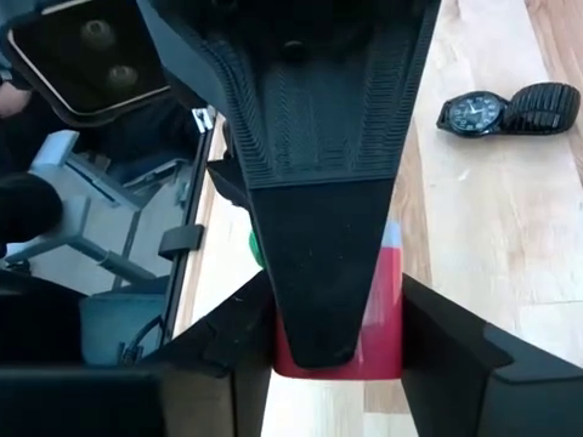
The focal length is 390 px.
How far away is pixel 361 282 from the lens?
0.246ft

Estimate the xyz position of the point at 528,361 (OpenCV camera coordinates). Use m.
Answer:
(0.037, 0.022, 0.060)

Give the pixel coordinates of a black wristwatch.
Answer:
[507,111]

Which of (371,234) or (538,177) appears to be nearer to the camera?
(371,234)

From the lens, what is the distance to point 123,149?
122.8 centimetres

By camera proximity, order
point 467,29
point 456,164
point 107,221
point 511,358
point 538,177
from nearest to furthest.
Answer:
1. point 511,358
2. point 538,177
3. point 456,164
4. point 467,29
5. point 107,221

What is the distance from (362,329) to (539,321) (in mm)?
170

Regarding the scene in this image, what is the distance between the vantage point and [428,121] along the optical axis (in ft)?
0.973

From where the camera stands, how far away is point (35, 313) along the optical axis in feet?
2.507

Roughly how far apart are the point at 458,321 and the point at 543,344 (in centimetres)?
16.3

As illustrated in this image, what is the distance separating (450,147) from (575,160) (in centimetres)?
7.5

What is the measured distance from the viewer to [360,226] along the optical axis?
0.241 ft

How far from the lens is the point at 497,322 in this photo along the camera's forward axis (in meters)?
0.214

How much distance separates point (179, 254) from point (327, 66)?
35.4 centimetres

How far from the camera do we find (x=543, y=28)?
10.81 inches

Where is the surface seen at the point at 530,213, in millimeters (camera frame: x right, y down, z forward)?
(139, -3, 229)

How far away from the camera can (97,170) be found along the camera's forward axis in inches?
48.60
